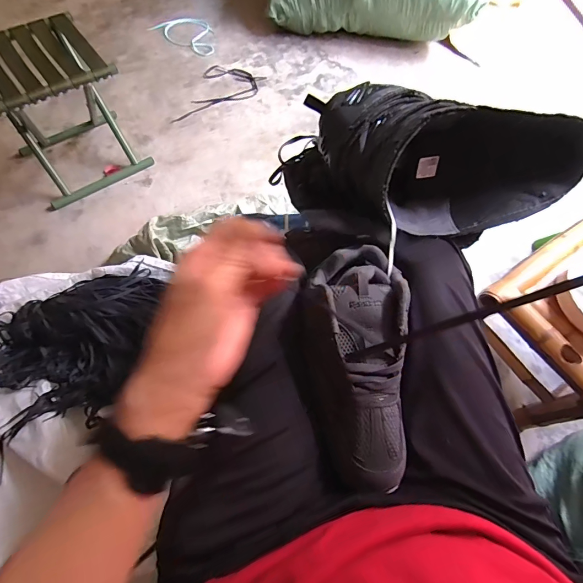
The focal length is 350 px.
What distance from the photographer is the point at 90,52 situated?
835 mm

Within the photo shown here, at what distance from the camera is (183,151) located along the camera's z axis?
112.5 centimetres

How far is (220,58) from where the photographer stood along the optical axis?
1333mm

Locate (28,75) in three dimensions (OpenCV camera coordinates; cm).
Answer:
(-58.7, -48.2, 78.8)

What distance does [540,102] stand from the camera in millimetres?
1686

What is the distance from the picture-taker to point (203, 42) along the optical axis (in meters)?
1.36

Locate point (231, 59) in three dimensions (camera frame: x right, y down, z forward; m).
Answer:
(-0.229, -0.880, 1.340)

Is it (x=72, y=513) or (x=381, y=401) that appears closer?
(x=72, y=513)

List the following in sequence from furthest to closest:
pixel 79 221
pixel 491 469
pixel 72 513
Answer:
pixel 79 221 → pixel 491 469 → pixel 72 513

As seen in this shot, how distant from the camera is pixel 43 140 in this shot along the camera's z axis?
3.459ft

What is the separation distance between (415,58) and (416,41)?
0.248 ft

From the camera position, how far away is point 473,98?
4.718ft

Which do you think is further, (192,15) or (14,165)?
(192,15)

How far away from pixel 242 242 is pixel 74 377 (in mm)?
646

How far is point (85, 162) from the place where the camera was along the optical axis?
1071mm

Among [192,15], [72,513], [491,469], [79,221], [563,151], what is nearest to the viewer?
[72,513]

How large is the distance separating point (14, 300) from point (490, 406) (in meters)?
0.99

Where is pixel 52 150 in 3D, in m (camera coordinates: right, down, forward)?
(-0.729, -0.431, 1.076)

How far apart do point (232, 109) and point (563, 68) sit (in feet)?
5.01

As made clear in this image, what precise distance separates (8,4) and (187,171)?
1282 mm

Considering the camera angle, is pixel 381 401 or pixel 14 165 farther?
pixel 14 165

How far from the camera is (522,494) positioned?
0.34 meters

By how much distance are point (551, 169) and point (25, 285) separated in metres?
1.06
